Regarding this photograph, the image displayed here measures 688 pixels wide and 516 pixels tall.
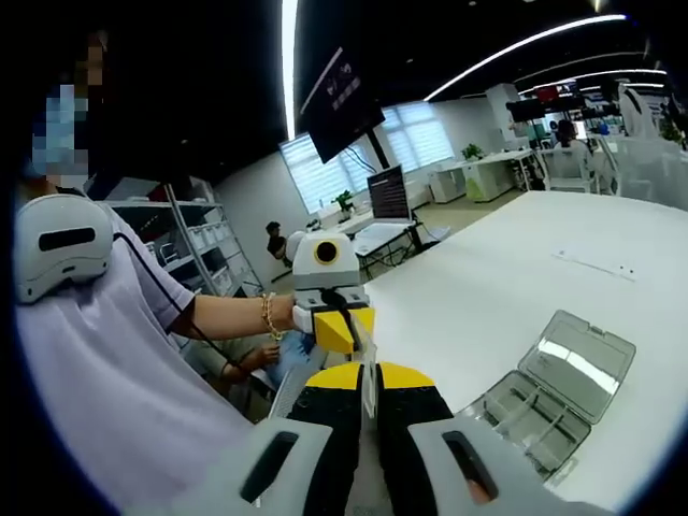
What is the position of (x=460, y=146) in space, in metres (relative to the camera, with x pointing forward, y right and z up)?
(4.581, 2.398, 2.786)

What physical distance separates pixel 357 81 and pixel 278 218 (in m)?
4.048

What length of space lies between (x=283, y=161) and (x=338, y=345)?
183.31 inches

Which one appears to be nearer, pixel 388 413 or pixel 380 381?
pixel 388 413

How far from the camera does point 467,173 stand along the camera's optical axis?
11.622 feet

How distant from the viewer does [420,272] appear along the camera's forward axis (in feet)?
2.428

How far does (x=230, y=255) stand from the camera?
3.586 metres

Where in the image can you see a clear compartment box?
[550,389]

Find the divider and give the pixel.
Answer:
[368,350]

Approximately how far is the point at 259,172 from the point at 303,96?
6.080 ft

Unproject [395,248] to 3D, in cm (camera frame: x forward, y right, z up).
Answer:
(284.8, 43.0, 17.0)

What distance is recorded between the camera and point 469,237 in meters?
0.821

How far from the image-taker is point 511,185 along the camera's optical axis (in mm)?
3504

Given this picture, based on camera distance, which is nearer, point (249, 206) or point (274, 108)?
point (274, 108)

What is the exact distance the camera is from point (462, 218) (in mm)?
3287

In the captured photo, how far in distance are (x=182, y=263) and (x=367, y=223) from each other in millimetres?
1836

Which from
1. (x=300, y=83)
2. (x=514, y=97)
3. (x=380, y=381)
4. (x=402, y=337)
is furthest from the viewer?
(x=514, y=97)

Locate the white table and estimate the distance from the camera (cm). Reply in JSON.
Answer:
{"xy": [484, 285], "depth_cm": 51.9}

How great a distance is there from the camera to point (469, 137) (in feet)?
14.871

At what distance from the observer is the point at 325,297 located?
0.832ft

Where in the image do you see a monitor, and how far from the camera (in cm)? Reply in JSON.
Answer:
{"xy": [387, 194], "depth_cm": 98.8}
